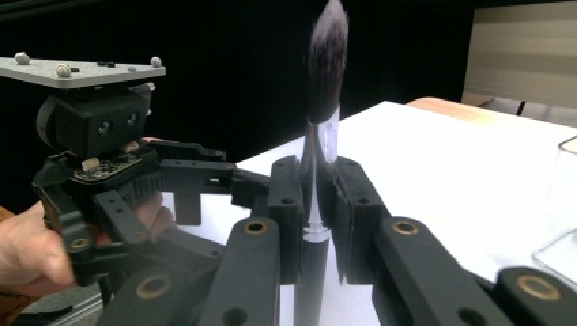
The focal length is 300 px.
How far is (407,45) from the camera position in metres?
1.230

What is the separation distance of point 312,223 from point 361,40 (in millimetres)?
1278

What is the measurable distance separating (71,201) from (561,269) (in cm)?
31.5

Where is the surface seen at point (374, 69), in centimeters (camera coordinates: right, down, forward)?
(38.8, -41.4, 131.8)

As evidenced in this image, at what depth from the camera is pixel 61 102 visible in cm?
14.4

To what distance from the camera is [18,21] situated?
0.599 metres

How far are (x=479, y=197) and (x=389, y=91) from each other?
46.27 inches

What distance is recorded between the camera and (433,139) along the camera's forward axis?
41.3 centimetres

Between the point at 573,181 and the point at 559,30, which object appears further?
the point at 559,30

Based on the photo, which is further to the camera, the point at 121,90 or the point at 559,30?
the point at 559,30

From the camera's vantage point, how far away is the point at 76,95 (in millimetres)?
150

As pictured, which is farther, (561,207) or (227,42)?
(227,42)

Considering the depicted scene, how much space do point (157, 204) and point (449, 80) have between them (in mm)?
1310

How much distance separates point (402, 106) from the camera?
534 mm

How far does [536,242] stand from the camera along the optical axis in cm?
24.1

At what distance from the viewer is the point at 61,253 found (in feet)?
0.468

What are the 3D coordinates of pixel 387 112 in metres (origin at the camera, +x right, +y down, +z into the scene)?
(0.176, -0.090, 0.525)
